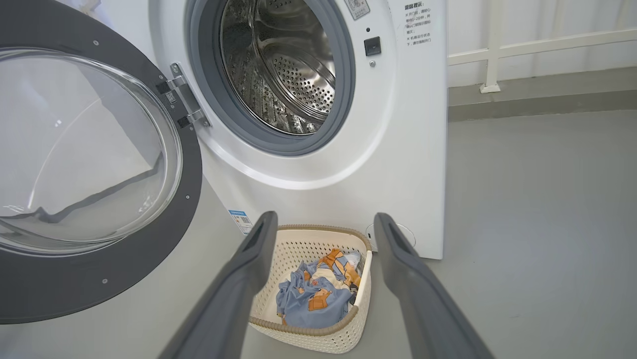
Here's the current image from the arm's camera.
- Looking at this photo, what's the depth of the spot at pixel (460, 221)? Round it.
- The z-distance from the camera to the spot at pixel (460, 221) is 63 cm.
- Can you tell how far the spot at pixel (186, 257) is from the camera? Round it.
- From the lens, the spot at pixel (186, 257) is about 82 cm away.
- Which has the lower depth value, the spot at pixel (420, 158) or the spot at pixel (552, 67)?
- Of the spot at pixel (420, 158) and the spot at pixel (552, 67), the one in front from the camera's view is the spot at pixel (420, 158).
